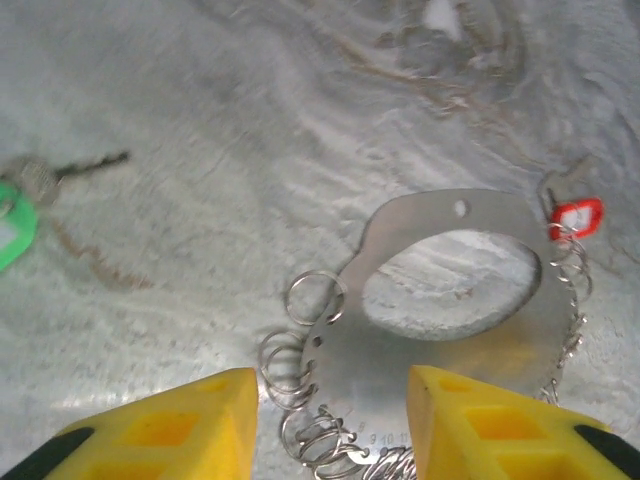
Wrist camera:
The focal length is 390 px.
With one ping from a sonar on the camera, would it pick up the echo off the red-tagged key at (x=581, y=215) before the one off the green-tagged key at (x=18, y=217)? no
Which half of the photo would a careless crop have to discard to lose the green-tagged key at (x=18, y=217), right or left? left
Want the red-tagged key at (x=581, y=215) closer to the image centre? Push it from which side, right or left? right
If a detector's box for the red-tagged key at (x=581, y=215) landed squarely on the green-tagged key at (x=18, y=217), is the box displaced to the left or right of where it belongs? left
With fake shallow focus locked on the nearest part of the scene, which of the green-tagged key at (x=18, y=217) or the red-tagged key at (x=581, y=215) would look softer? the red-tagged key
